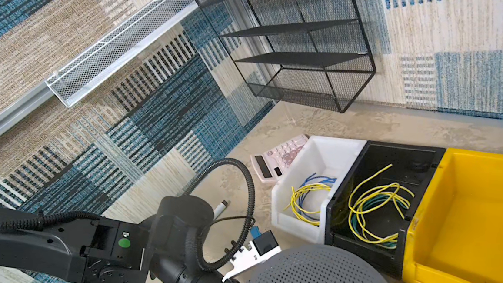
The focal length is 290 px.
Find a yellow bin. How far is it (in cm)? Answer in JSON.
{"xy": [488, 210], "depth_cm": 41.0}
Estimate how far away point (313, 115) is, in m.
0.785
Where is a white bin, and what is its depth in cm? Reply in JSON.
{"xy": [326, 157], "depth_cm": 58.6}
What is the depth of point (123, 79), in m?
0.729
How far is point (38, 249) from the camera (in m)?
0.319
